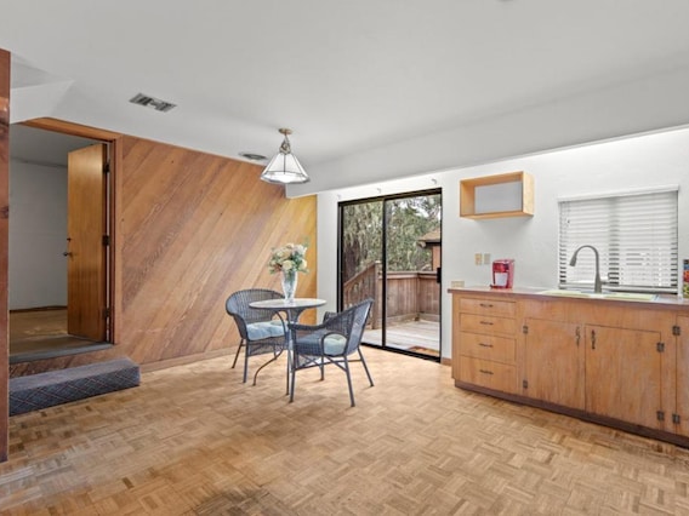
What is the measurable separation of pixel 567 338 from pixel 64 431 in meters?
3.69

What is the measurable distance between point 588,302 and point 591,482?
49.3 inches

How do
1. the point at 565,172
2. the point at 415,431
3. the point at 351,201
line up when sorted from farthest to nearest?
the point at 351,201, the point at 565,172, the point at 415,431

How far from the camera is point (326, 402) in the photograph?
3158mm

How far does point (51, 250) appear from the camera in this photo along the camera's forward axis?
656cm

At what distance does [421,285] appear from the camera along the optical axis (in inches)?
238

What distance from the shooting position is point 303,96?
2923mm

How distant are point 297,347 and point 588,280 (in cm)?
266

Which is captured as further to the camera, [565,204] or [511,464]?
[565,204]

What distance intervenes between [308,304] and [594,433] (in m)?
2.42

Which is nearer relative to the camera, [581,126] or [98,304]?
[581,126]

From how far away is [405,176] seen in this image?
3.99 metres

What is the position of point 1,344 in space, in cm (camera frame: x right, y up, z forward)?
(-204, -52, 223)

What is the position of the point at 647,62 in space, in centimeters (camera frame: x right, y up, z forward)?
(189, 123, 241)

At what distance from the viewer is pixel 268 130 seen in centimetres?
369

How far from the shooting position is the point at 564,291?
3.39 meters

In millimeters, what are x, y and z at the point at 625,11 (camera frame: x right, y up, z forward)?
(1400, 1232, 1921)

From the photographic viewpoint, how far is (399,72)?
2.55 metres

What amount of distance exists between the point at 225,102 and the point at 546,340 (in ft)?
10.4

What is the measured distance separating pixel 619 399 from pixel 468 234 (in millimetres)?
2035

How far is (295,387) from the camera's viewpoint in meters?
3.55

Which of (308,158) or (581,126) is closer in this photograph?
(581,126)

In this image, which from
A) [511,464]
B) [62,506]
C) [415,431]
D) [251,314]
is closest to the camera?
[62,506]
